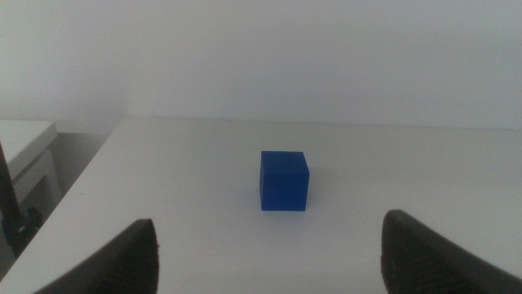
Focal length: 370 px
1. How far must the arm move sideways so the gripper is aligned with the blue cube located at (285,172) (inches)? No need to be exact. Leave out the unit. Positive means left.
-1
2. how far is the blue cube located at (285,172) in front of gripper along the direction its pointing
Report lengths in inches. No need to be exact. Leave out the unit.
10
